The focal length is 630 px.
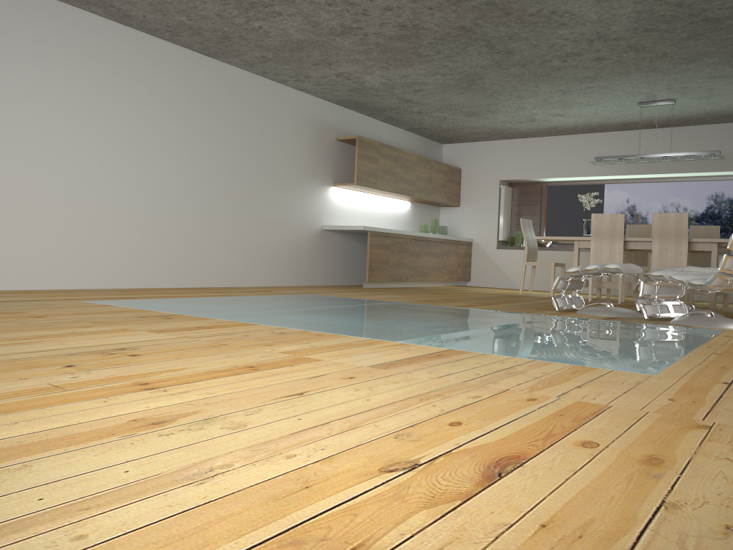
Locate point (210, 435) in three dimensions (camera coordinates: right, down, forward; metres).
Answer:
(-0.32, 0.37, 1.30)

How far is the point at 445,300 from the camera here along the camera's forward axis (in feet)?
20.8

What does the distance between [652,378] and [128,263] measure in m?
5.01

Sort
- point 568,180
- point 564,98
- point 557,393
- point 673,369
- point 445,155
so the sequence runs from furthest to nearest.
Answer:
point 445,155 > point 568,180 > point 564,98 > point 673,369 > point 557,393

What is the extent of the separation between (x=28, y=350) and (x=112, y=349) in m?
0.27

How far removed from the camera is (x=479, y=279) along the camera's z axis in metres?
10.7

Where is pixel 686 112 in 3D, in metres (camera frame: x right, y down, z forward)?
(4.12, -1.85, 8.17)

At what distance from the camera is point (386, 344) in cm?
281

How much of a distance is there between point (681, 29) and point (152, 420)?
5584 mm

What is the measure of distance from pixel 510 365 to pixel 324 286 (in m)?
5.88

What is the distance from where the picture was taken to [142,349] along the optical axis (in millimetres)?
2387

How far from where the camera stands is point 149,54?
614 cm

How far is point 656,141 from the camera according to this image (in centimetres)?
917

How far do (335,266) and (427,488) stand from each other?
7.66 m

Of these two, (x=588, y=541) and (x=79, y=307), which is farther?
(x=79, y=307)

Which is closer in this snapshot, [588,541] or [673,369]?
[588,541]

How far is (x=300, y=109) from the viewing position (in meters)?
7.97

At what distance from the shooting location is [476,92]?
25.2 feet

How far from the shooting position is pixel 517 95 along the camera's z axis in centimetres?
773

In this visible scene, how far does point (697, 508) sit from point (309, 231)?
24.1 ft

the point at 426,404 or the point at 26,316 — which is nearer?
the point at 426,404

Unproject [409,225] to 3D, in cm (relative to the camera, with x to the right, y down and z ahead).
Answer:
(69, -50, 1027)

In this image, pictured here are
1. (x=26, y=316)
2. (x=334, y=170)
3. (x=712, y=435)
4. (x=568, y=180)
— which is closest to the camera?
(x=712, y=435)
